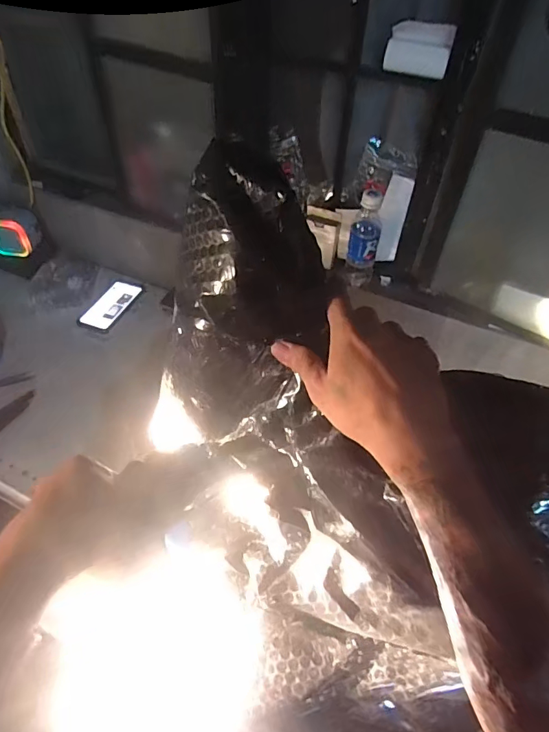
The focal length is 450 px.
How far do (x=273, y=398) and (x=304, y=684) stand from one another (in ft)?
0.903

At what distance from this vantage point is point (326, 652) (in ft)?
1.407

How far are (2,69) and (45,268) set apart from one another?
0.408 metres

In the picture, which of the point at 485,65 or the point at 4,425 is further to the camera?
the point at 4,425

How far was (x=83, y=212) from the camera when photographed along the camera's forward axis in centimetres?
103.5

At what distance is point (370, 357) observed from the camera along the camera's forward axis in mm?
309

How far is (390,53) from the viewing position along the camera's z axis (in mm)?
637

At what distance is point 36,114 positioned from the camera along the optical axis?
99.0 centimetres

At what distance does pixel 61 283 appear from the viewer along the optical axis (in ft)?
3.365

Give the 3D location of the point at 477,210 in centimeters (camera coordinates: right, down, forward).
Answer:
(29.5, -22.6, 65.8)

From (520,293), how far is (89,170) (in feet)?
2.968

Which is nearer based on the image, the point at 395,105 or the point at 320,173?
the point at 395,105

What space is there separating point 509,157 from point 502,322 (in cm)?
25.2

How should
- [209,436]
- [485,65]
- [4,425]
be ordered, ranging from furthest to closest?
[4,425]
[485,65]
[209,436]

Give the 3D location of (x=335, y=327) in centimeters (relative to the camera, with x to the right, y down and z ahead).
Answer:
(4.5, -2.9, 33.5)

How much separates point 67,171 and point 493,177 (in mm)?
905

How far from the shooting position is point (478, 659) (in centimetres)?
27.0

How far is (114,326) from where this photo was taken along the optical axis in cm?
99.1

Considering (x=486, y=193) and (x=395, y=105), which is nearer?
(x=486, y=193)

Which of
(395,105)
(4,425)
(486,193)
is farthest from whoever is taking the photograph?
(4,425)

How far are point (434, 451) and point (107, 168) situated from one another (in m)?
0.948

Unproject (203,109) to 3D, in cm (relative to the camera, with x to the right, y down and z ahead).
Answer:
(-11.1, -39.9, 70.5)

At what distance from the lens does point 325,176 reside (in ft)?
2.751
